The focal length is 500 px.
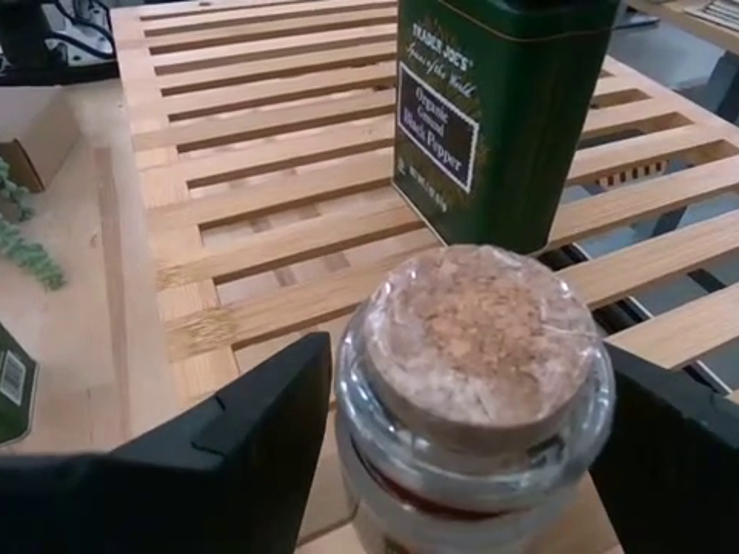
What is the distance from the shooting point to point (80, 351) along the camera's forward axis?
1.097ft

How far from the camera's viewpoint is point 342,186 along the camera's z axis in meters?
0.188

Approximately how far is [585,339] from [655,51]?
251.5cm

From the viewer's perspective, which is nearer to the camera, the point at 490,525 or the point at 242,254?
the point at 490,525

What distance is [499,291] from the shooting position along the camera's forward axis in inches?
2.79

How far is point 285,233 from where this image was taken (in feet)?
0.546

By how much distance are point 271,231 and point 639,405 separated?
4.86 inches

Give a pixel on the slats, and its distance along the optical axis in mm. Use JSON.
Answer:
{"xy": [647, 245], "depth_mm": 164}

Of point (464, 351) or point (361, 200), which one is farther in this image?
point (361, 200)

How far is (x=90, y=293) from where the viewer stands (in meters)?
0.372

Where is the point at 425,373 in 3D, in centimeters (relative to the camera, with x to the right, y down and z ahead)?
(0.7, 1.2, 6.3)

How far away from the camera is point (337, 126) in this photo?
0.223m

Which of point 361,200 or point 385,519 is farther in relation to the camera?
point 361,200

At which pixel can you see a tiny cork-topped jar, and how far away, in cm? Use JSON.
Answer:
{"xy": [470, 322], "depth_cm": 6.7}

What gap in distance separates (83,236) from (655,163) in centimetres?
41.2

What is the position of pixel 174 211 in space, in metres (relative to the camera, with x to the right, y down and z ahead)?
(-0.066, -0.022, 0.175)

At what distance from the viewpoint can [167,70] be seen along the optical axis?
0.856 feet

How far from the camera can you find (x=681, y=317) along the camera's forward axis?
14.1cm

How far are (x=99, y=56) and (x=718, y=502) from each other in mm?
730
